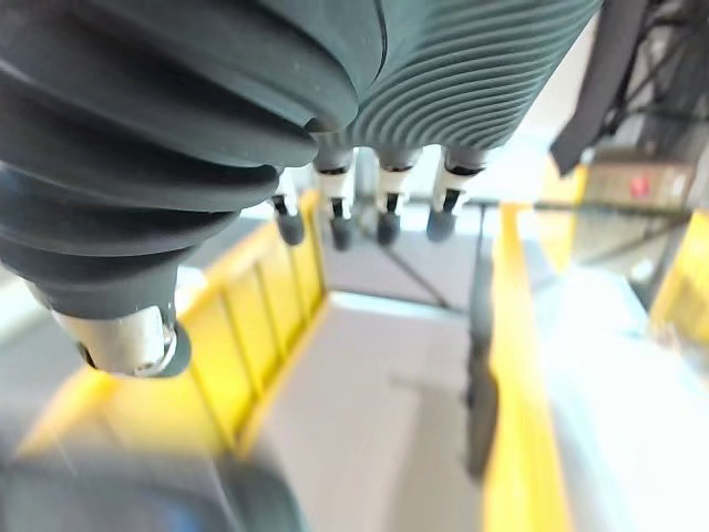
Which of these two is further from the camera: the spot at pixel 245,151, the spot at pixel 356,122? The spot at pixel 356,122
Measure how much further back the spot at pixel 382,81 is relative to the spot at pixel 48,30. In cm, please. 4.8 cm
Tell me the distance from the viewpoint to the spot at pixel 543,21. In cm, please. 10.9 cm
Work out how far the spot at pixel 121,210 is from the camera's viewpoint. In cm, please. 6.6 cm
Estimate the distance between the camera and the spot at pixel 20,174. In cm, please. 6.0 cm
